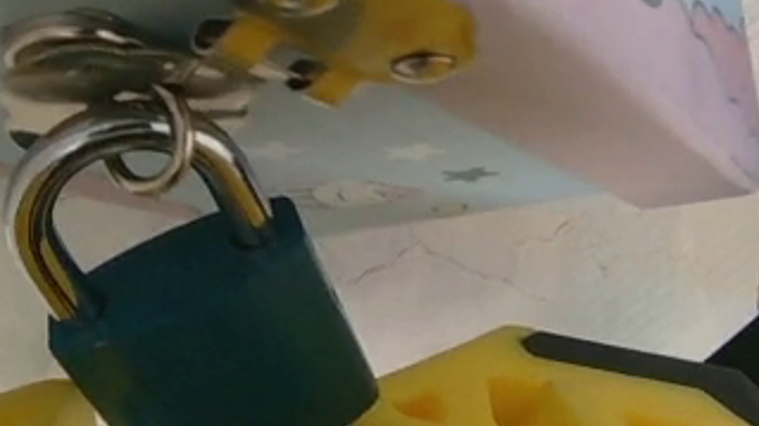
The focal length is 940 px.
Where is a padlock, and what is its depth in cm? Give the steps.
Pixel: (210, 341)
Edges: (52, 351), (306, 231)
Apparent size = √((306 − 52)² + (351 − 231)²) = 281 px
True size ≈ 2.5 cm
Distance = focal length × true size / apparent size = 940 × 2.5 / 281 = 8.4 cm
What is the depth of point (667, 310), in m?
0.432
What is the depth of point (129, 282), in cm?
8.4
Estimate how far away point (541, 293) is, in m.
0.322
